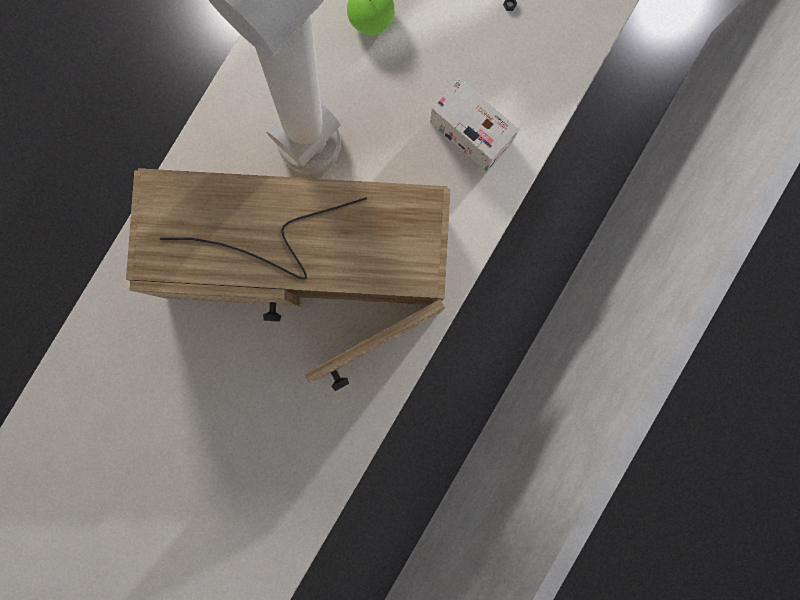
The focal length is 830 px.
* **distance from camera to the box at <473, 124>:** 127 cm.
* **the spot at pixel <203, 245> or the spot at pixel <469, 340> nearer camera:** The spot at pixel <203, 245>.
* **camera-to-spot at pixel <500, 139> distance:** 127 cm.
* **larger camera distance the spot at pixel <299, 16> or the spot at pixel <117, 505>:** The spot at pixel <117, 505>.
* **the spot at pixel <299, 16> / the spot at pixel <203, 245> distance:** 54 cm.
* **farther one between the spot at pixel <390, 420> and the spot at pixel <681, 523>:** The spot at pixel <681, 523>.
